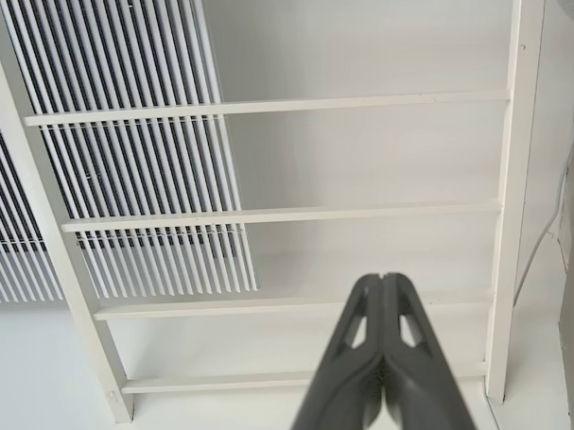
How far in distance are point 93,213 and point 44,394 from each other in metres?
0.49

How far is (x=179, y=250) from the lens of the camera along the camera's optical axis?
1.00 meters

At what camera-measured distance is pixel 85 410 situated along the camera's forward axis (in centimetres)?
110.0

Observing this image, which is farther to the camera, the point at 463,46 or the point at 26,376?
the point at 26,376

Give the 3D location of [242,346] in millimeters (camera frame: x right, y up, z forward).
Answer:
(-98, -299, 1068)

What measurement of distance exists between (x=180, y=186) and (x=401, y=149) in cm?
43.3

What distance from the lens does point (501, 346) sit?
910mm

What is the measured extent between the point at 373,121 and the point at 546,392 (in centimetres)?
70.8

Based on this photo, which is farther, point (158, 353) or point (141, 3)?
point (158, 353)

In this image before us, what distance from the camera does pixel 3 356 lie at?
1.18 metres

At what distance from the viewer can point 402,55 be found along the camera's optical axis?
86.0 centimetres

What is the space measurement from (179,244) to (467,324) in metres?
0.65

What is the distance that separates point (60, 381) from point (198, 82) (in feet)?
2.53

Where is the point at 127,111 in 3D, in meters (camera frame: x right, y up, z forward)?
(-0.261, 0.172, 0.846)

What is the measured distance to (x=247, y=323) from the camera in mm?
1086

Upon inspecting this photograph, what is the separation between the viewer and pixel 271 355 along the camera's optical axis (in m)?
1.04

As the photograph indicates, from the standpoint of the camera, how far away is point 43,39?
83.0 cm

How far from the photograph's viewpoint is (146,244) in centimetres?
99.3

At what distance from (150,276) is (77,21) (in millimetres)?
487

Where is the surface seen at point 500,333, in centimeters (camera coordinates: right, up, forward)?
(44.7, -24.7, 90.3)
